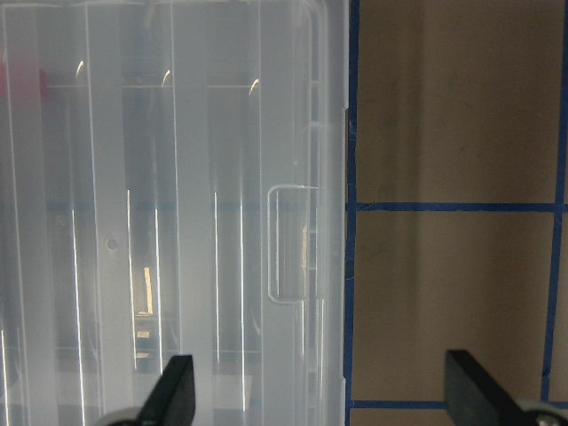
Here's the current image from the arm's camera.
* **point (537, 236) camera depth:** 47 cm
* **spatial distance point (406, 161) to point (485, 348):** 24 cm
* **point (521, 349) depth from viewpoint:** 48 cm
